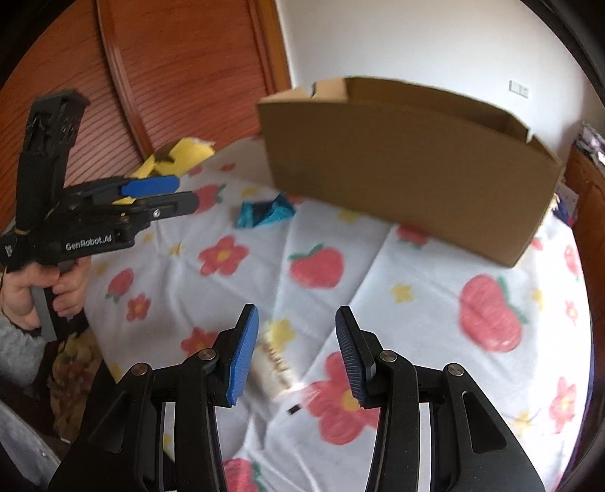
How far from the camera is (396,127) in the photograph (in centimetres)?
15.4

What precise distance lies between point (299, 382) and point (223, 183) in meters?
0.302

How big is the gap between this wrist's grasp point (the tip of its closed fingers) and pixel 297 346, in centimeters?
4.3

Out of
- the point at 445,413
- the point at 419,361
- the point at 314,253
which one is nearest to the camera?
the point at 445,413

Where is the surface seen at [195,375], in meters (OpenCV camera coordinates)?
(-0.033, 0.041, 0.064)

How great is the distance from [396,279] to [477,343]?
0.300ft

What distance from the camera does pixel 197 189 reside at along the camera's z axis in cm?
34.5

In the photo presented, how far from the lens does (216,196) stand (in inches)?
12.55

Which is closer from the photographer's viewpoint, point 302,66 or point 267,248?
point 267,248

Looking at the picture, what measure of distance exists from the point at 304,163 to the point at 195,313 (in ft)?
0.613

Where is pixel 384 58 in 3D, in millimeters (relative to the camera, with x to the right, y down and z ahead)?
(672, -1462, 1232)

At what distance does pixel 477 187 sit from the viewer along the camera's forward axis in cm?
14.4

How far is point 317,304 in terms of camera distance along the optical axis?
0.590 ft

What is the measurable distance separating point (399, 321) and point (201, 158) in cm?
63.0

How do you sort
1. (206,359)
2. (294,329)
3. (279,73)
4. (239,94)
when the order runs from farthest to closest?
(279,73)
(239,94)
(294,329)
(206,359)

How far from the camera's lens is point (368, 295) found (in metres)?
0.178

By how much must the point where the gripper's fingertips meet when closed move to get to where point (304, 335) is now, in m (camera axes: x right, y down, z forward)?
(0.005, 0.025, 0.033)

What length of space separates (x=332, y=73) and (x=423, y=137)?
2.002 meters

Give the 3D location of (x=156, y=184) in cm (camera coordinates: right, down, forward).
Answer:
(-13.7, -6.5, 19.3)

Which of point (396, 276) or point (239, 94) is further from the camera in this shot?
point (239, 94)

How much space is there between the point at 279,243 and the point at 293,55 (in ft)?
7.183

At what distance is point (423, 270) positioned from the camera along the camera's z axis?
0.186m

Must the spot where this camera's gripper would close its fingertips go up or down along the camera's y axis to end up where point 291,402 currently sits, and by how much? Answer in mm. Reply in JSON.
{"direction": "down", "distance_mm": 62}

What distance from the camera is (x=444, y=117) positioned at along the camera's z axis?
125 mm

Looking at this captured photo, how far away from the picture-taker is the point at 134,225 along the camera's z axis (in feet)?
0.406

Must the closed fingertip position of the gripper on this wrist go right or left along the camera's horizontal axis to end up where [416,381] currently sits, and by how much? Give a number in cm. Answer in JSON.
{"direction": "right", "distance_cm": 3.8}

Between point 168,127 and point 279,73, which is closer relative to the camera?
point 168,127
